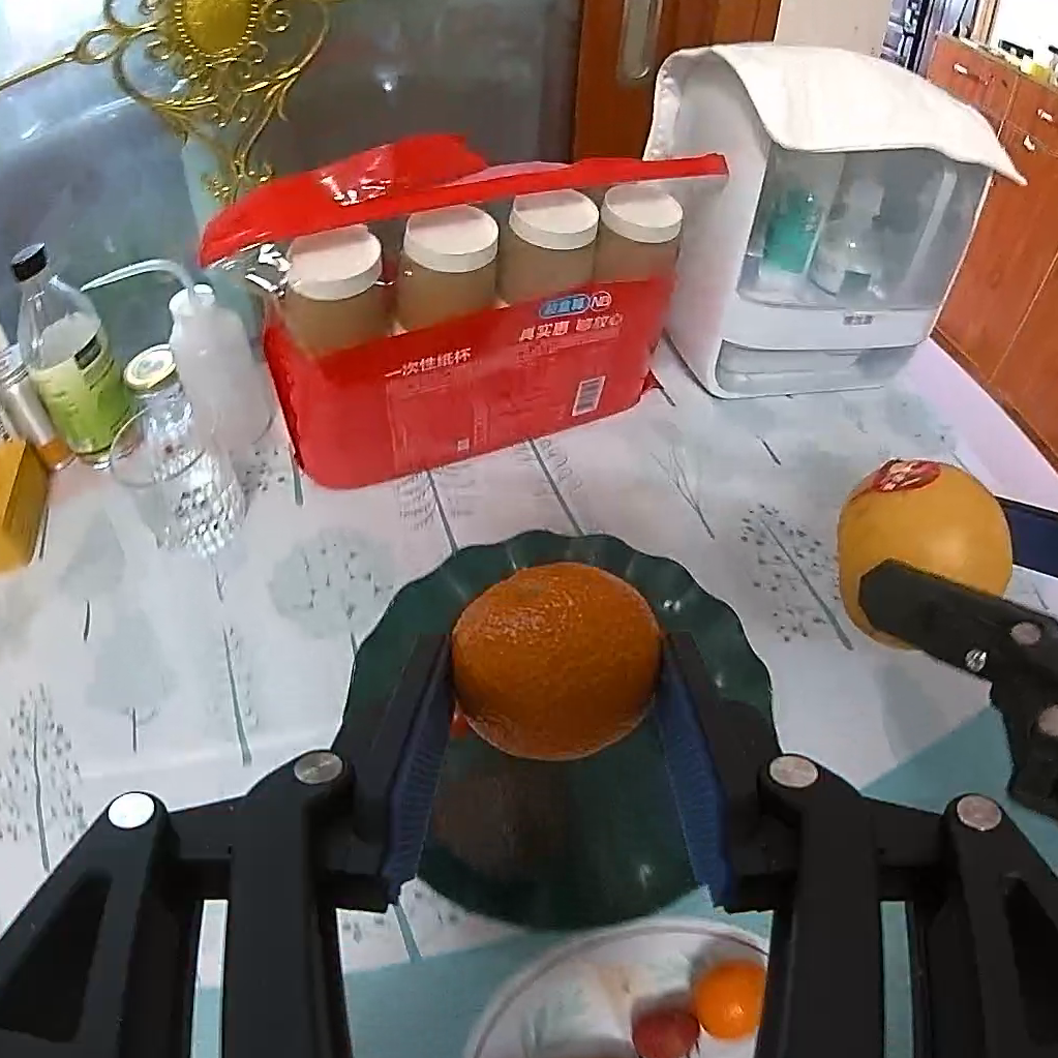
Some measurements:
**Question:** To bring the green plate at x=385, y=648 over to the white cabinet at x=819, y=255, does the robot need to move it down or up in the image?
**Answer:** up

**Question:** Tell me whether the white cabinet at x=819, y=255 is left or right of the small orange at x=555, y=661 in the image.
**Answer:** right

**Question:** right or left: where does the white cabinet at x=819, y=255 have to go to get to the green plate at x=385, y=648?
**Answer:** left

